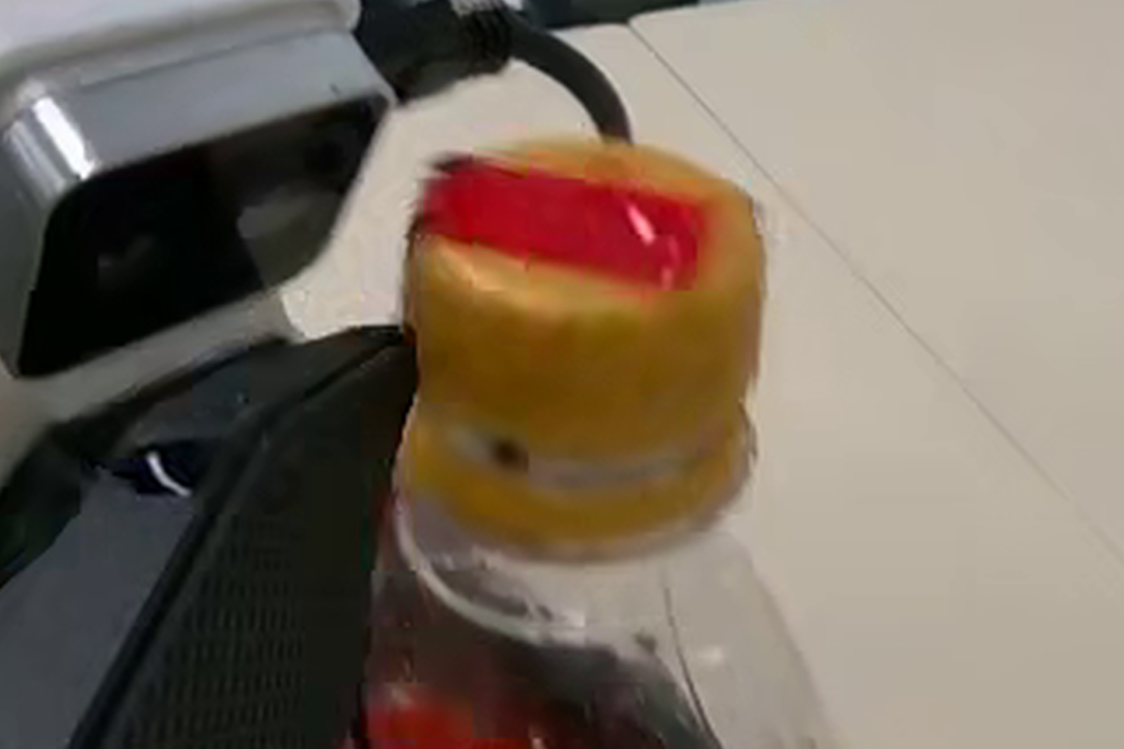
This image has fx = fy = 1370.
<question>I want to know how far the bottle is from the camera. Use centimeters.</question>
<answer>About 11.1 centimeters.</answer>
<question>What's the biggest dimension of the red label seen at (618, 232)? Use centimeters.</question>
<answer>About 2.3 centimeters.</answer>
